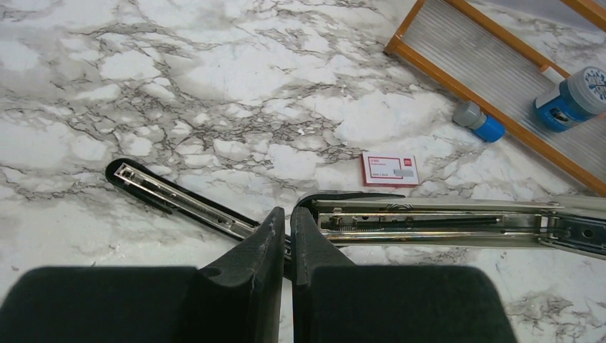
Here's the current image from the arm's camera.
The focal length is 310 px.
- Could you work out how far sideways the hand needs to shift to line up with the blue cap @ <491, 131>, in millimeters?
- right 259mm
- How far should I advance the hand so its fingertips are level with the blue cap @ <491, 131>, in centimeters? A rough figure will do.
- 23cm
